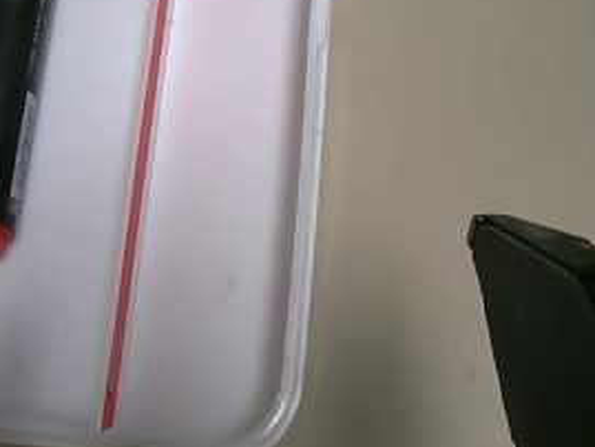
depth reading for the spot at pixel (127, 29) (cm): 21.0
estimated depth of the tray at pixel (235, 60) (cm): 21.1
estimated 3D distance, the tray at pixel (235, 60) to the spot at pixel (343, 246) (cm): 5.2
the spot at pixel (507, 167) depth value (cm): 20.6
the spot at pixel (388, 445) distance from lens (cm): 18.3
the spot at pixel (127, 29) to the spot at pixel (507, 167) dist (cm): 9.4
the spot at pixel (197, 23) depth from viewpoint (cm): 21.4
